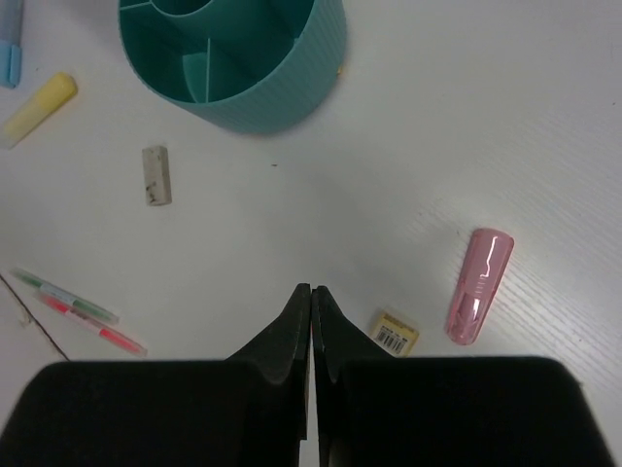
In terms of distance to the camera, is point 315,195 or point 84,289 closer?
point 315,195

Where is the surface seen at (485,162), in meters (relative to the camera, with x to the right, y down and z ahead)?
(0.122, -0.055, 0.277)

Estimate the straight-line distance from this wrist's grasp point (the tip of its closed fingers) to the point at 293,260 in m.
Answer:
0.172

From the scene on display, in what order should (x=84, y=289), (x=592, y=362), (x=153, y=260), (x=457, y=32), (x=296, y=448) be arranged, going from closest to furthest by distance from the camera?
(x=296, y=448)
(x=592, y=362)
(x=457, y=32)
(x=153, y=260)
(x=84, y=289)

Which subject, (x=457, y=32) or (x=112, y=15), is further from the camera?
(x=112, y=15)

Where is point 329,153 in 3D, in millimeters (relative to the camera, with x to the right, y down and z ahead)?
(10, -69, 313)

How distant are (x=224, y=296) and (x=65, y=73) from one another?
299 mm

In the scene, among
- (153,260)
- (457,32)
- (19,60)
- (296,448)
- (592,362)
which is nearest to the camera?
(296,448)

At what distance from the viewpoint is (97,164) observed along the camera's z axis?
15.18 inches

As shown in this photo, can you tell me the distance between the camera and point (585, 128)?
10.20 inches

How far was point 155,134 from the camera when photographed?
14.37 inches

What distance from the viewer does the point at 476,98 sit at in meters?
0.280

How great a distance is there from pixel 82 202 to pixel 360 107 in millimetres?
298

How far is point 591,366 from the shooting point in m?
0.255

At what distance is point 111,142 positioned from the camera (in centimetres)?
38.1

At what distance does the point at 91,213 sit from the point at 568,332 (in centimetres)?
43.1

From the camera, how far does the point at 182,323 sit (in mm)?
351

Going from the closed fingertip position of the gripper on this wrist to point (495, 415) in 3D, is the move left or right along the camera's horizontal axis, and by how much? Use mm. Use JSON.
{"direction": "right", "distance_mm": 17}

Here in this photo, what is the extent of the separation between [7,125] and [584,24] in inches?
21.52

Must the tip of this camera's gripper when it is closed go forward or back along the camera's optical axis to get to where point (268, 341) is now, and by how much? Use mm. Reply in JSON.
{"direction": "back", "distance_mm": 60}

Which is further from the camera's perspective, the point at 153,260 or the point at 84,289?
the point at 84,289

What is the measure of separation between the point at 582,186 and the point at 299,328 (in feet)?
0.827

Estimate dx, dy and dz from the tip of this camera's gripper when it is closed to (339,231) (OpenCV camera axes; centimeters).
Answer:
(2.0, -2.7, 16.0)

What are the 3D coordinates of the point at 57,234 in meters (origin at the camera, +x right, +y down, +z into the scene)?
(-0.275, -0.004, 0.400)

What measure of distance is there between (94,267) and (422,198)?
325 millimetres

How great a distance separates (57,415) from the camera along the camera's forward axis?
3.1 cm

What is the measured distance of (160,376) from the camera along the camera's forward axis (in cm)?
3.3
